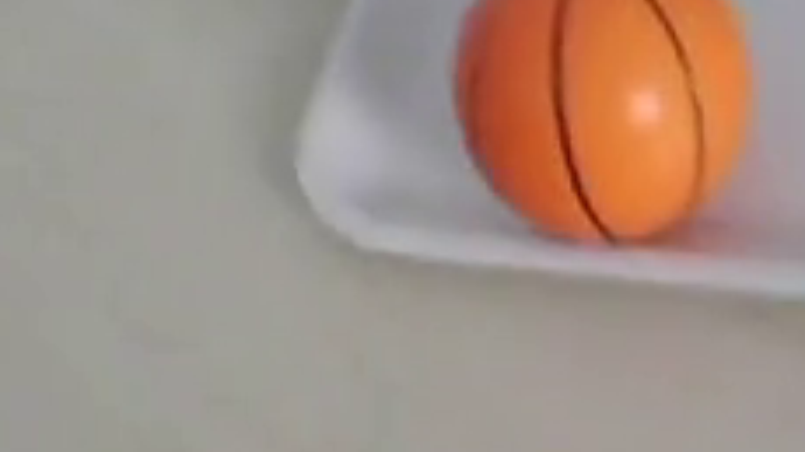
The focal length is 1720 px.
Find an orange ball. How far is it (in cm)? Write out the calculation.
Pixel: (600, 54)
Opposite edges: (456, 85), (750, 85)
Apparent size = 750 - 456 = 294 px
Actual size ~ 5.7 cm
Distance from the camera = focal length * actual size / apparent size = 1720 * 5.7 / 294 = 33.3 cm
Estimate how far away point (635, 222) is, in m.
0.339
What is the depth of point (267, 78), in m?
0.429
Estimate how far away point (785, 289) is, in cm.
34.8
